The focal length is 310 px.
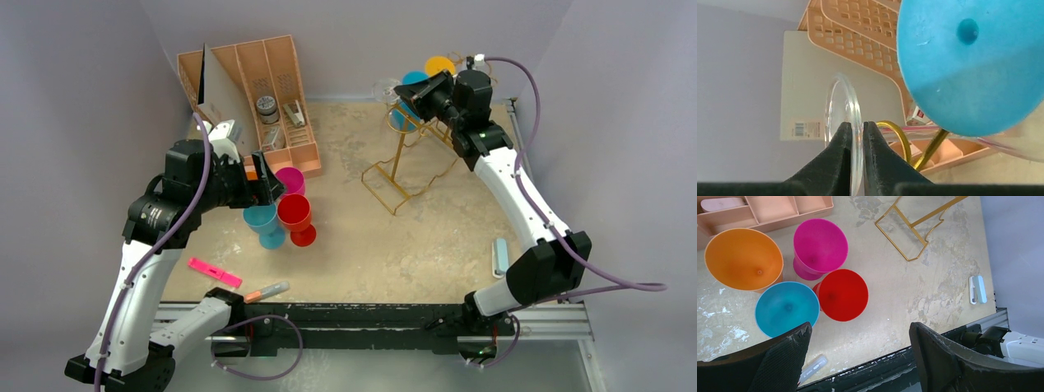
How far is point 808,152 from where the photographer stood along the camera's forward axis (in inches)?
32.02

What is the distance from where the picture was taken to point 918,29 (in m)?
0.126

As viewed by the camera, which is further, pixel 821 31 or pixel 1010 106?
pixel 821 31

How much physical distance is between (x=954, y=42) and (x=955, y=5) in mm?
13

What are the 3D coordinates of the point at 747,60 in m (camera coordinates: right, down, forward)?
(-0.311, -0.096, 0.778)

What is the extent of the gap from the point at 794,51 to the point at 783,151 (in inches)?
11.20

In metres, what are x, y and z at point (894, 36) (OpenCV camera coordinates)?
(0.043, -0.111, 0.569)

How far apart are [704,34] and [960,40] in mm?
778

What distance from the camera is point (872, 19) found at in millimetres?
563

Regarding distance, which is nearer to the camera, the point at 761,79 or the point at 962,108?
the point at 962,108

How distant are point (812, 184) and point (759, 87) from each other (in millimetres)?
757

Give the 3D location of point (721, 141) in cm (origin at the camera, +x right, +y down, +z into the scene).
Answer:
(-35.3, 10.4, 72.8)

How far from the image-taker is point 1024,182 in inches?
18.38

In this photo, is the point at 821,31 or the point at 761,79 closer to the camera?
the point at 821,31

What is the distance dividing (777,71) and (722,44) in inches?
5.78

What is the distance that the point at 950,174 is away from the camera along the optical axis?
0.608 metres

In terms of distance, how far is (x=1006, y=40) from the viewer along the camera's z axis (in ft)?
0.316

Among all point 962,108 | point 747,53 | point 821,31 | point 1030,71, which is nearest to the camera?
point 1030,71

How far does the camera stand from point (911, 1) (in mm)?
125

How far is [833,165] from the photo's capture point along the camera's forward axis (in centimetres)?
9.1

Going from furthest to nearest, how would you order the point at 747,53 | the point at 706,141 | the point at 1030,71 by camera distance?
the point at 747,53
the point at 706,141
the point at 1030,71

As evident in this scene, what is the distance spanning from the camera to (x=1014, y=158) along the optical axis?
0.484 meters

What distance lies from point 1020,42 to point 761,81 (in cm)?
76.5
